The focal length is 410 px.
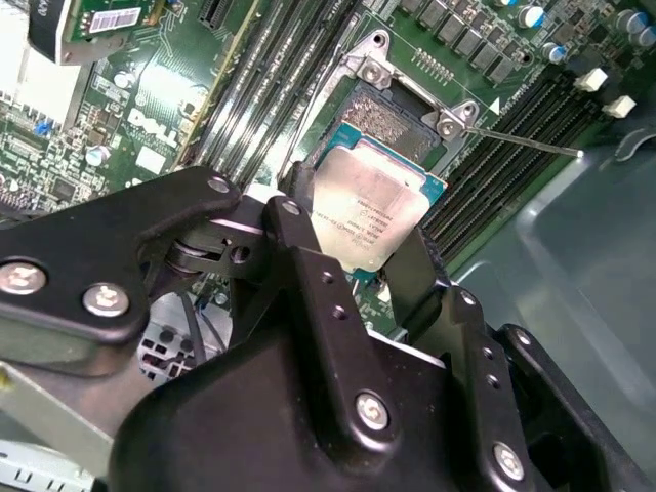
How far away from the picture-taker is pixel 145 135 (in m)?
0.212

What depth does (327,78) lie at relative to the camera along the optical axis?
0.635 feet

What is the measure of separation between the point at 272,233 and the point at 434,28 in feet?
0.444

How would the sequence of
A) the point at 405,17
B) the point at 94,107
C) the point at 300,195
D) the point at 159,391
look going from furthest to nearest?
the point at 94,107 → the point at 405,17 → the point at 300,195 → the point at 159,391

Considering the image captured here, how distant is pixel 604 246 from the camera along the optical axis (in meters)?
0.176

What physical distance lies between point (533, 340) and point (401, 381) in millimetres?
57

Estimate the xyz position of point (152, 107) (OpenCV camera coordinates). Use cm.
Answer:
(-8.8, -6.9, 20.4)

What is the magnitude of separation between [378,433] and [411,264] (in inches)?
3.61

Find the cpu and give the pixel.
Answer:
[370, 200]

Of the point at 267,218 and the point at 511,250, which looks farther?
the point at 511,250

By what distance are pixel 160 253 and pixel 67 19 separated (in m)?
0.085

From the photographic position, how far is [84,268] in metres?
0.067

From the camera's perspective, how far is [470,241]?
23.8cm

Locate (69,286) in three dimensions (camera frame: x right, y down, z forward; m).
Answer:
(-0.040, 0.007, 0.063)

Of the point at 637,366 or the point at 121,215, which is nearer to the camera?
the point at 121,215

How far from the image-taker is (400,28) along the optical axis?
0.596ft

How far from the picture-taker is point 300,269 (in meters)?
0.088

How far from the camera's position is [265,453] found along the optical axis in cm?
5.8
